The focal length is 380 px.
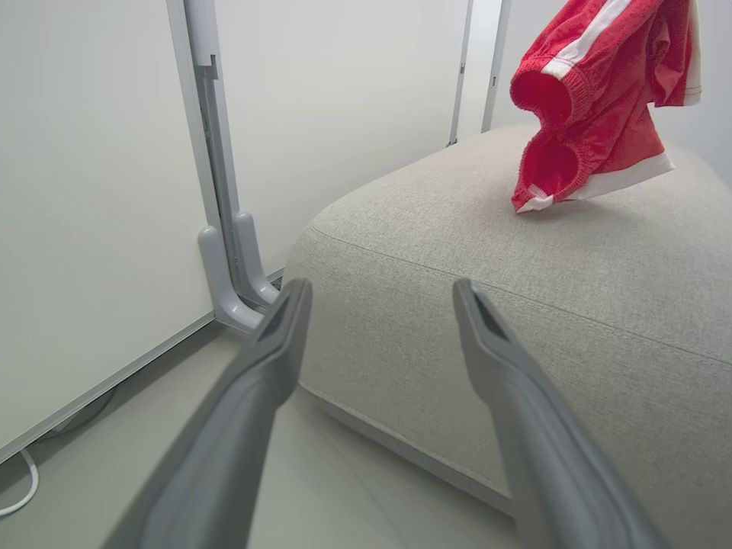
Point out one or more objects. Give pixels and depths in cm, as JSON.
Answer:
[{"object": "soft red white-striped garment", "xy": [592, 129], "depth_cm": 34.3}, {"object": "grey fabric seat", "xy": [553, 304], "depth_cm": 30.3}]

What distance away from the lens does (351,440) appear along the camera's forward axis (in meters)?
0.57

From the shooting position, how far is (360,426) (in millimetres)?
515

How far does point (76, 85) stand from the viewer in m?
0.43

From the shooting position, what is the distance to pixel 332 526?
0.47 metres

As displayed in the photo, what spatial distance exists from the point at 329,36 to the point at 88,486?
85.8 centimetres

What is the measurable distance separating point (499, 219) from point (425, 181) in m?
0.14

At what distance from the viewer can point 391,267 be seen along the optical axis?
0.37 metres

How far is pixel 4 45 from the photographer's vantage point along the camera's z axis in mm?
366

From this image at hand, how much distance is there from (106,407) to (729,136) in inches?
64.88

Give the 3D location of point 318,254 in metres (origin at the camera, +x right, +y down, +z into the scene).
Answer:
(-0.052, -0.023, 0.424)

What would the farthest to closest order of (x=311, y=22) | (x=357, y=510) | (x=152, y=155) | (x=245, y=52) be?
1. (x=311, y=22)
2. (x=245, y=52)
3. (x=152, y=155)
4. (x=357, y=510)

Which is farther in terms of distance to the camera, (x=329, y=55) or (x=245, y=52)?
(x=329, y=55)

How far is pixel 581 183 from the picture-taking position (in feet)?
1.21

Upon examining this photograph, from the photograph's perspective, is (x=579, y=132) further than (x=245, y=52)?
No

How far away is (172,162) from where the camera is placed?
1.844 ft

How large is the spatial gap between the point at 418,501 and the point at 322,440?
0.543ft

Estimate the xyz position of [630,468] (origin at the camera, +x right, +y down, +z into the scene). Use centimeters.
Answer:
(21.5, 15.8, 28.4)
